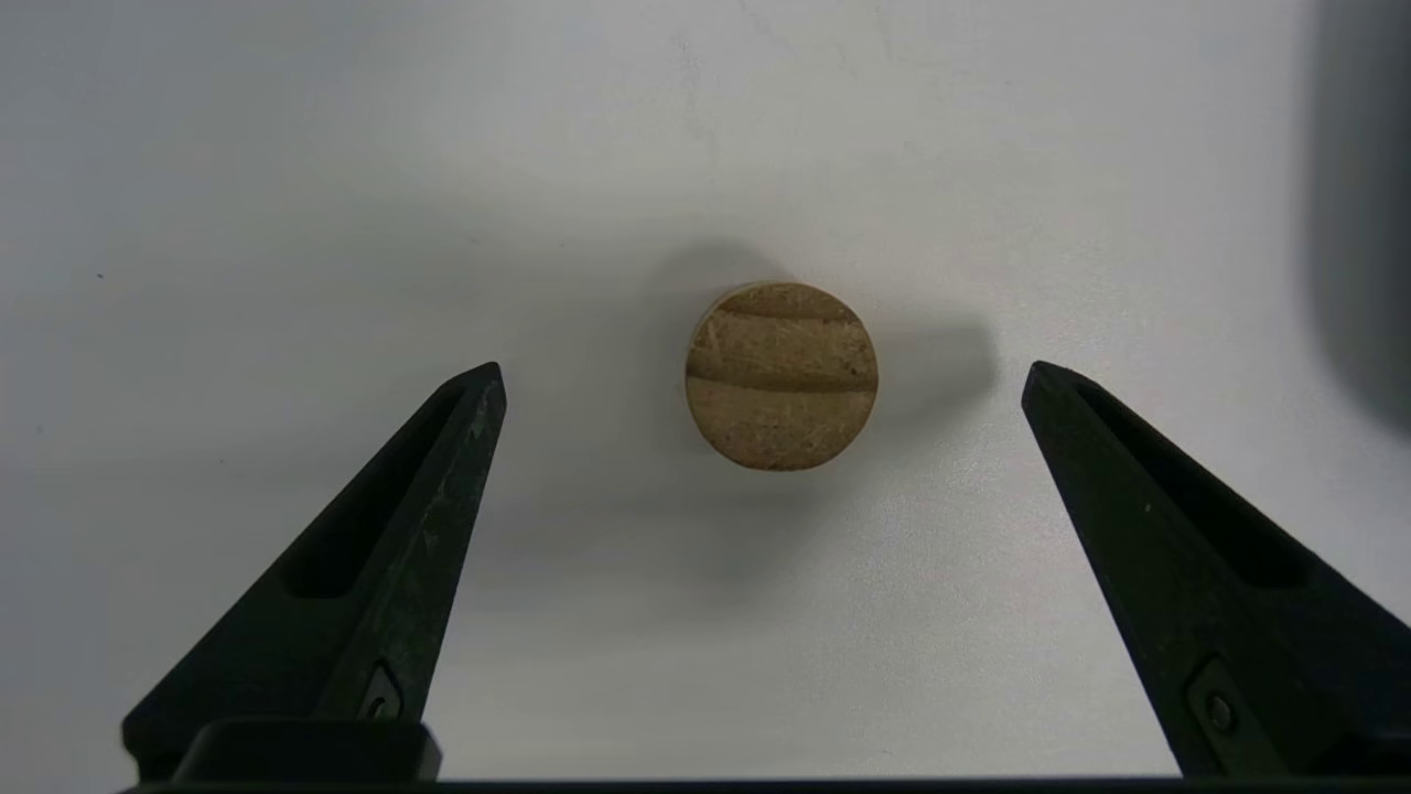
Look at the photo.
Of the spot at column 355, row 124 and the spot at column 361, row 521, the spot at column 355, row 124 is lower.
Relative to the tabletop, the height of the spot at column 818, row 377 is 2 cm.
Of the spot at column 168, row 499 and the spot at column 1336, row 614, the spot at column 168, row 499 is lower.
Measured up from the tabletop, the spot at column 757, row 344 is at 2 cm.
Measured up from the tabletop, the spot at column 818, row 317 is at 2 cm.
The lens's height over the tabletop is 14 cm.
